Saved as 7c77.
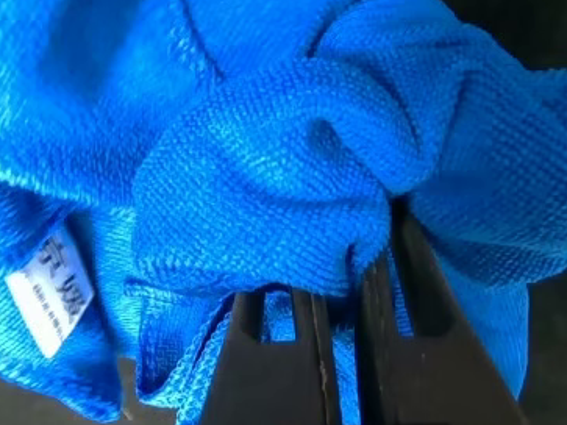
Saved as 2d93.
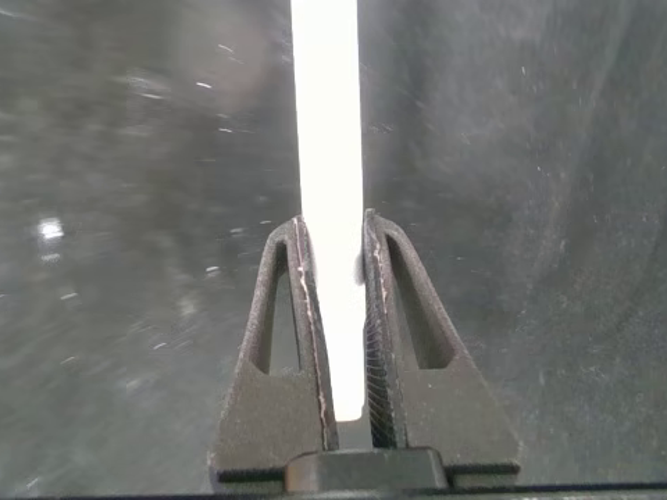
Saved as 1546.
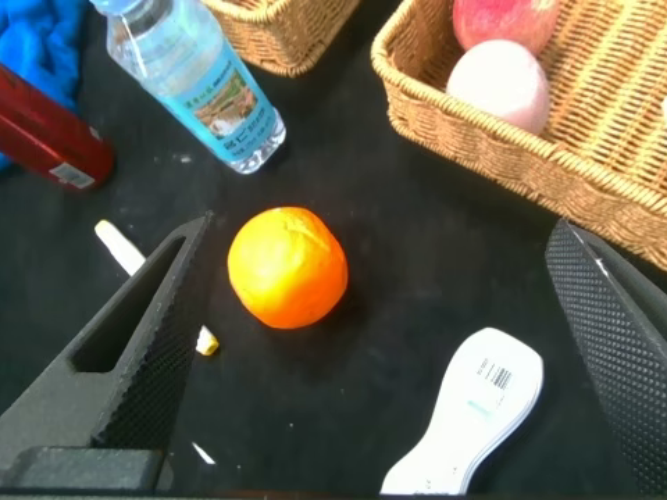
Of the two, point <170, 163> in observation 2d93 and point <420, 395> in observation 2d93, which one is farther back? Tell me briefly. My answer is point <170, 163> in observation 2d93.
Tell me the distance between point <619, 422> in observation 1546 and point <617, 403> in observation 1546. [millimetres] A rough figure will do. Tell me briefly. Roughly 4 mm in a straight line.
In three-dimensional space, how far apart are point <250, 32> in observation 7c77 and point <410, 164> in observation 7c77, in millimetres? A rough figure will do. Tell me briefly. It's about 38 mm.
